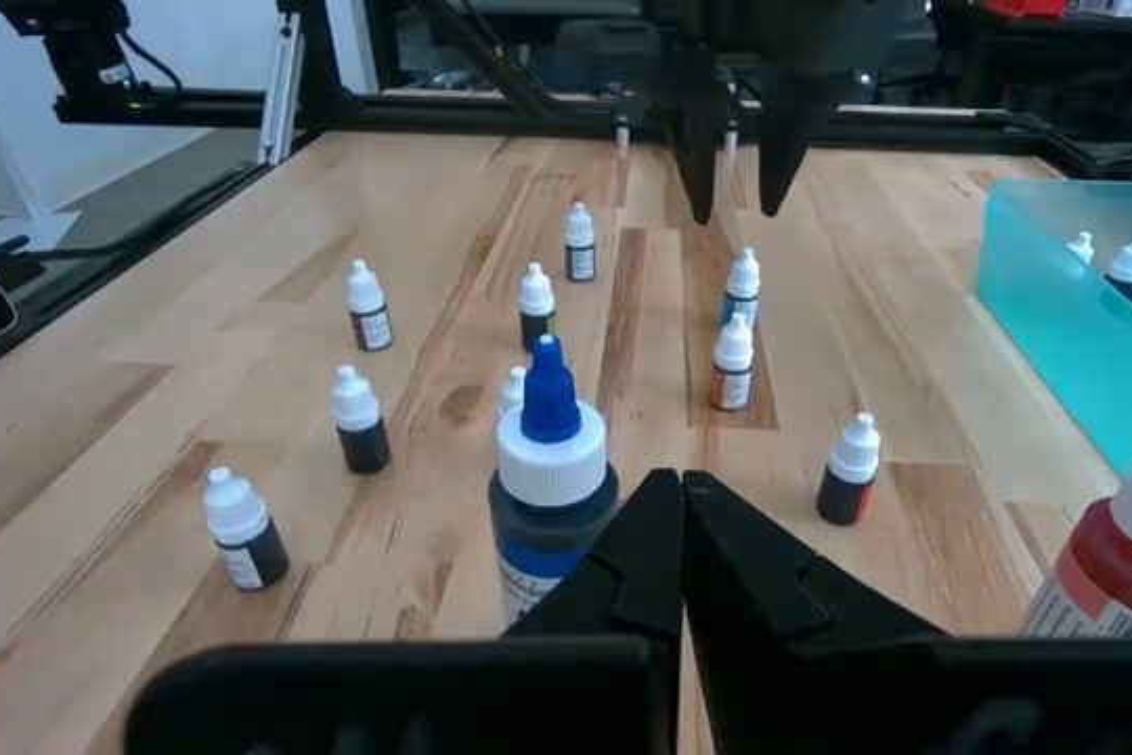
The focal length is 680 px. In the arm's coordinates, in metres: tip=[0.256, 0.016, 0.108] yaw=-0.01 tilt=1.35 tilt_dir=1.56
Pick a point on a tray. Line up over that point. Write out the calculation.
Tray: pixel (1114, 315)
Spot straight below the gripper: below the picture
Offset right in the picture ≈ 0.206 m
Offset up in the picture ≈ 0.182 m
Picture right, in the arm's axes = (cos(yaw), sin(yaw)) = (cos(-0.01), sin(-0.01)) = (1.000, -0.010)
Picture up, in the arm's axes = (-sin(yaw), cos(yaw)) = (0.010, 1.000)
Move = offset right × picture right + offset up × picture up = 0.206 × (1.000, -0.010) + 0.182 × (0.010, 1.000) = (0.208, 0.180) m
Target = tip + move = (0.256, 0.016) + (0.208, 0.180) = (0.464, 0.196) m
Length of the move = √(0.208² + 0.180²) = 0.275 m
Lined up before the move (within 0.02 m)? 0.275 ≥ 0.02, so no
